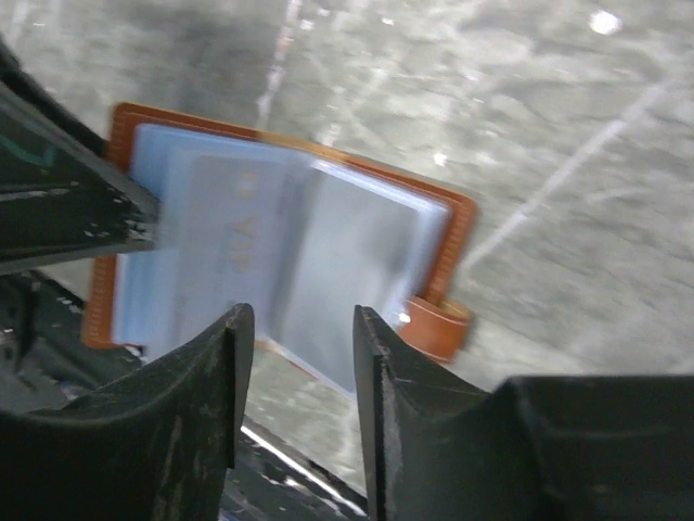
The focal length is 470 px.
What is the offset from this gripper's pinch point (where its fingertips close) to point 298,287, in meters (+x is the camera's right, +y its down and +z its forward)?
(-0.009, -0.005, 0.078)

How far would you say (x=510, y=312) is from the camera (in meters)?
0.190

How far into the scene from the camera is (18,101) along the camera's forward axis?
0.137m

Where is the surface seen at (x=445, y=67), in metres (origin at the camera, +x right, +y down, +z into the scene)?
(0.037, -0.074, 0.182)

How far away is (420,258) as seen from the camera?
0.642 feet

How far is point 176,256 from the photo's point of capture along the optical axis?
0.186 meters

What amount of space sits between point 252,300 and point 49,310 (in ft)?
0.588

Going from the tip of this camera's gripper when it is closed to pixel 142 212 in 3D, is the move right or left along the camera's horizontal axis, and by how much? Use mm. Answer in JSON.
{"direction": "left", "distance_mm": 61}

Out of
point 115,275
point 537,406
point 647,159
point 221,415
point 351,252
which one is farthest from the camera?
point 351,252

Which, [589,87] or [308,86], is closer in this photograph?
[589,87]

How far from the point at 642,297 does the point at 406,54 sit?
125 mm

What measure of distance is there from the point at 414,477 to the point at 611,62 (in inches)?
6.33

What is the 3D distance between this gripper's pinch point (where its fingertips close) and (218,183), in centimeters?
7.1

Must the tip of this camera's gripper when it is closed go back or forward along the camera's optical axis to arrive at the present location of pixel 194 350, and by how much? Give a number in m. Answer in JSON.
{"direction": "back", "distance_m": 0.046}

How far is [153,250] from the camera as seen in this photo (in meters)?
0.180

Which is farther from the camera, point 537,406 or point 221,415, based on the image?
point 221,415

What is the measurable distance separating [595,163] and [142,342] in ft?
0.625

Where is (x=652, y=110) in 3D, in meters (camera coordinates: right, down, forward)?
(0.100, -0.050, 0.160)

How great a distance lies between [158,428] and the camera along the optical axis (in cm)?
6.3

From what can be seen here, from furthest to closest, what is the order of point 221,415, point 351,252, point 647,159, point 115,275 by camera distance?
1. point 351,252
2. point 115,275
3. point 647,159
4. point 221,415

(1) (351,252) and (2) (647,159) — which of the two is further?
(1) (351,252)

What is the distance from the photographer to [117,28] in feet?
0.793

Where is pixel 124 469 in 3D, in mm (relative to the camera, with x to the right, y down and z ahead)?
(-26, 24, 52)

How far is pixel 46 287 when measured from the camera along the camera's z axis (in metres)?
0.304

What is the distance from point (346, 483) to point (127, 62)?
24.8 centimetres

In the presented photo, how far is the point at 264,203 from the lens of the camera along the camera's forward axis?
204mm

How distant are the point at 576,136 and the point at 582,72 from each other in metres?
0.021
